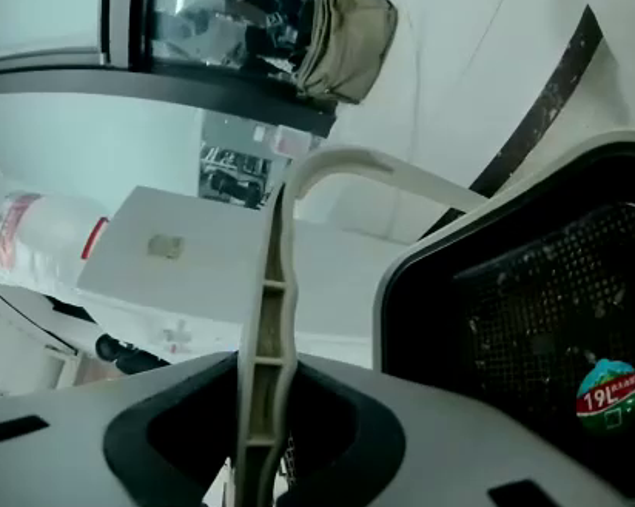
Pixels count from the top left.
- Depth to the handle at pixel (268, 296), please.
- 9.6 cm
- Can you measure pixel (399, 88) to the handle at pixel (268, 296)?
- 46.0 cm
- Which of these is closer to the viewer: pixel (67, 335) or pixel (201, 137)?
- pixel (201, 137)
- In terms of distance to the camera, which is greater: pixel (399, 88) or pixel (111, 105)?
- pixel (111, 105)
